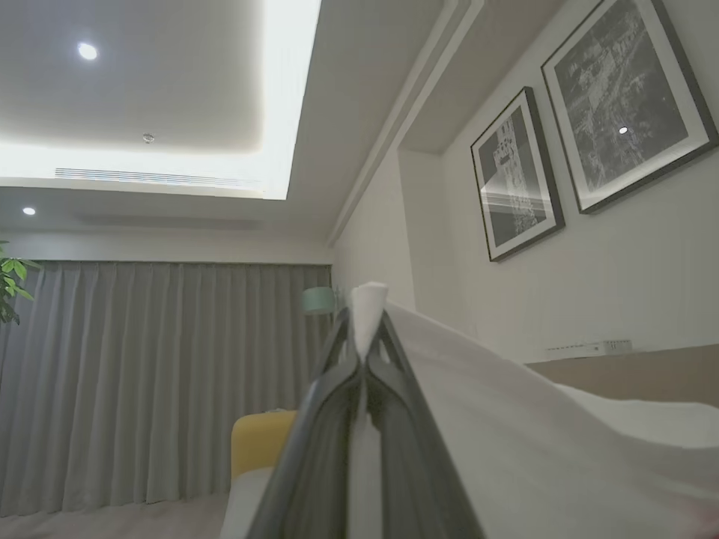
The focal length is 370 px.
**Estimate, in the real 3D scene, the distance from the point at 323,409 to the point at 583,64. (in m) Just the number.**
1.55

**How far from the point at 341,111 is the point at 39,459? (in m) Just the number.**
3.51

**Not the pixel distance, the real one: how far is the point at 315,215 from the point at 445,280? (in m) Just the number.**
1.81

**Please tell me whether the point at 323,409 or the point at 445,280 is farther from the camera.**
point at 445,280

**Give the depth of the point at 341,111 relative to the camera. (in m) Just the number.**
2.21

